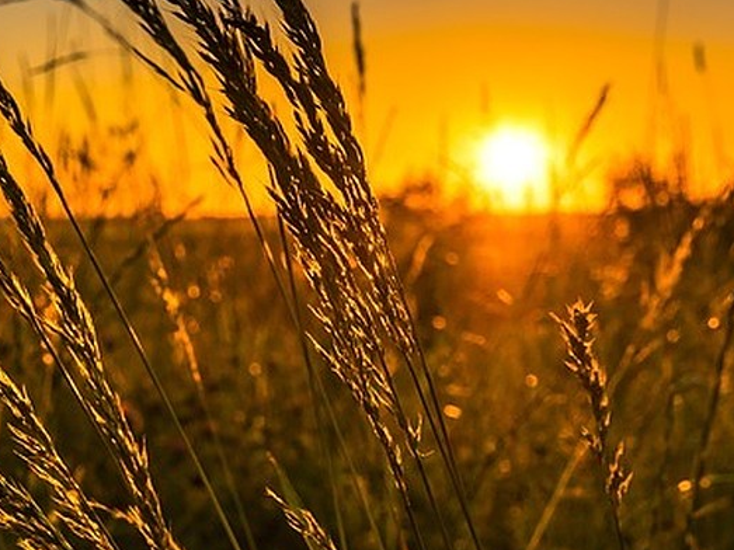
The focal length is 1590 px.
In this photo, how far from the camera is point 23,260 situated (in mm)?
3862

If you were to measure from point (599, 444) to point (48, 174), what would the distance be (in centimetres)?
52

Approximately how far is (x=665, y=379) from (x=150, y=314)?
5.70 feet

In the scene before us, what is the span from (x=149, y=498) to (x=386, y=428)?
7.6 inches

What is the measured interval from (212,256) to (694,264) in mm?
2112

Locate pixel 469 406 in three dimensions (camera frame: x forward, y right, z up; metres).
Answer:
(4.17, 0.27, -0.34)

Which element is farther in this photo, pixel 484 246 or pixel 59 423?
pixel 484 246

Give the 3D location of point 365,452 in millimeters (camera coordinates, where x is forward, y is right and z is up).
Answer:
(3740, -3, -411)

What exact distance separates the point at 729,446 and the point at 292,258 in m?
3.18

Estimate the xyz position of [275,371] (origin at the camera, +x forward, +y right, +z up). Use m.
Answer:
(4.66, -0.26, -0.28)

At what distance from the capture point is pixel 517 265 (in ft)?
20.9

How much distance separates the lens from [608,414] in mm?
1389

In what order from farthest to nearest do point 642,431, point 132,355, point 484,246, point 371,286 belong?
1. point 484,246
2. point 132,355
3. point 642,431
4. point 371,286

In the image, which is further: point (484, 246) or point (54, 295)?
point (484, 246)

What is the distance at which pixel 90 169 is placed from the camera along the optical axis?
429cm

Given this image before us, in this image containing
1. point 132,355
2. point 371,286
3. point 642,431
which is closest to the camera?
point 371,286

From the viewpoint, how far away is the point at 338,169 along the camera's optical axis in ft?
3.92

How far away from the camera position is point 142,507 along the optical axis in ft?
4.22

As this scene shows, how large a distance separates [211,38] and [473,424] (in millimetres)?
2902

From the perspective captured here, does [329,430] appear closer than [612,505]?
No

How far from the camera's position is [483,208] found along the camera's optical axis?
619 cm

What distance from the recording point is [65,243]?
480 cm

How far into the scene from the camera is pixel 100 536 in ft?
4.07
